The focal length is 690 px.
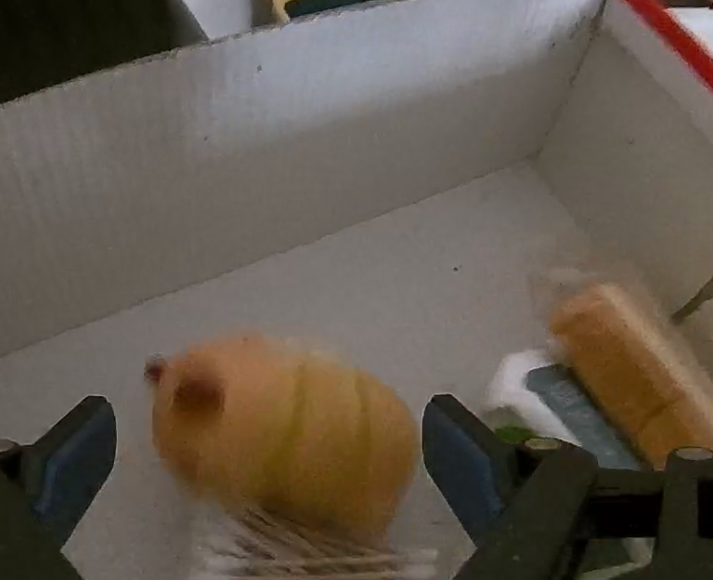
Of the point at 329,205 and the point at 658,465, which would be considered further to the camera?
the point at 329,205

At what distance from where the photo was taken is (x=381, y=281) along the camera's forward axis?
0.259 meters

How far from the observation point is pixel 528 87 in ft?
0.813

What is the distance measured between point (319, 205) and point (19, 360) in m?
0.118

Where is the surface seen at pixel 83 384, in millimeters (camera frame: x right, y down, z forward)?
(-90, 32, 217)

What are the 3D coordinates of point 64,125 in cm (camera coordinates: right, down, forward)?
(-7.0, -3.9, 15.3)

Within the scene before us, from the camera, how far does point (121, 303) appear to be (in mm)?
228

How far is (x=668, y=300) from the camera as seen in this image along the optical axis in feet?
0.836

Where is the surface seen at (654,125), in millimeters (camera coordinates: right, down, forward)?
(110, -57, 232)

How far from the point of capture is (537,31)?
0.726 ft

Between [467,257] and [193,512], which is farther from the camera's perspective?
[467,257]

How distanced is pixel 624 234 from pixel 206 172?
16.7 centimetres

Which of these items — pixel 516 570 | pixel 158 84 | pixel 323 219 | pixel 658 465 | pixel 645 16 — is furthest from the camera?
pixel 323 219

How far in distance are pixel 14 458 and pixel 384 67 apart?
5.97 inches

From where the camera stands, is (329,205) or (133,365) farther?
(329,205)

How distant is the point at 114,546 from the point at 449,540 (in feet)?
0.339

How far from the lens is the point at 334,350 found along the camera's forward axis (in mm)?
241

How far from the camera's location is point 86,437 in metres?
0.117

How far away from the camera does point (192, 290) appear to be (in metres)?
0.242

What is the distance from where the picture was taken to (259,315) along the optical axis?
0.243 m

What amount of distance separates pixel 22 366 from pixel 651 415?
0.200 meters

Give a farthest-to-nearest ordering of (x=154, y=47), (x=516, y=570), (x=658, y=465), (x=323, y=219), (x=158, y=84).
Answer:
(x=154, y=47), (x=323, y=219), (x=658, y=465), (x=158, y=84), (x=516, y=570)

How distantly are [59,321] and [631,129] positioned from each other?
21.6 centimetres
